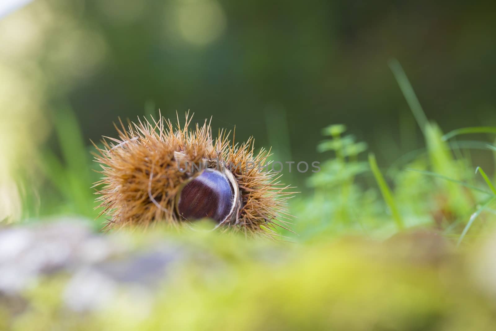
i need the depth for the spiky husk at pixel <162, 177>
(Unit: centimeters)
18.5 cm
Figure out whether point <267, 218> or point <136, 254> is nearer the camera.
Point <136, 254>
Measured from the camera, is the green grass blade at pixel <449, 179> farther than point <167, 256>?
Yes
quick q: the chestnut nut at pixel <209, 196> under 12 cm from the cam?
No
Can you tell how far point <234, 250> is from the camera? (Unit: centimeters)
13.3 cm
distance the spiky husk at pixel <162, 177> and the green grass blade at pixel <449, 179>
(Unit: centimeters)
11.2 cm
